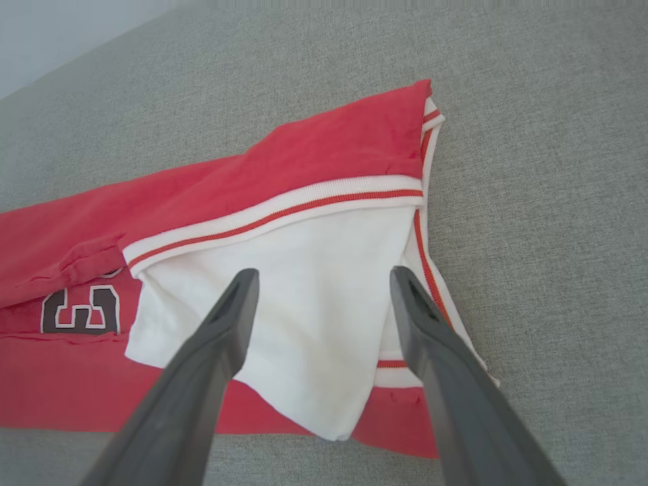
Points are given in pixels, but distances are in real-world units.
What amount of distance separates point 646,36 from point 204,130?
27.4cm

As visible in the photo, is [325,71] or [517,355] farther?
[325,71]

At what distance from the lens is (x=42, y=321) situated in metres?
0.239

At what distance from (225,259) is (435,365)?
0.133 metres

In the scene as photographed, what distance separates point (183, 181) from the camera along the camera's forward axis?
222 mm

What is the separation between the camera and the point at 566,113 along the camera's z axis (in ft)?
0.557

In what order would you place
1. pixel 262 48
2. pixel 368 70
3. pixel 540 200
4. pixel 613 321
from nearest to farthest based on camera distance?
1. pixel 613 321
2. pixel 540 200
3. pixel 368 70
4. pixel 262 48

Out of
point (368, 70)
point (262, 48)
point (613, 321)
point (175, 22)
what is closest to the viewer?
point (613, 321)

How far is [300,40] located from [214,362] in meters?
0.249

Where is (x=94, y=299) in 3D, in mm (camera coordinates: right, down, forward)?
(-157, 39, 227)

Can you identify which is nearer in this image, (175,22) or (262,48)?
(262,48)

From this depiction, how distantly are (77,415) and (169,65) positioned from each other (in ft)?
0.928

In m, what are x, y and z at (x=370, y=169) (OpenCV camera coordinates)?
(0.023, -0.037, 0.168)

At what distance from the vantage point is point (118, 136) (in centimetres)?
28.2

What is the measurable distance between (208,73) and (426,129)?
189 millimetres

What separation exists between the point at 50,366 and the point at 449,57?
1.069 feet

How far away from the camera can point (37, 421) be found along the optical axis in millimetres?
217

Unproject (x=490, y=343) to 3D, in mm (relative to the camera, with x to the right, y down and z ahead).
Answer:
(78, 47, 150)

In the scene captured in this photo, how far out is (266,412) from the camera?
0.165 meters

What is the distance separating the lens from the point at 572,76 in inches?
6.94

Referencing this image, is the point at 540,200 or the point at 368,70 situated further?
the point at 368,70

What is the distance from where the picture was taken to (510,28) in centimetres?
19.9

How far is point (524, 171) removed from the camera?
16.7cm
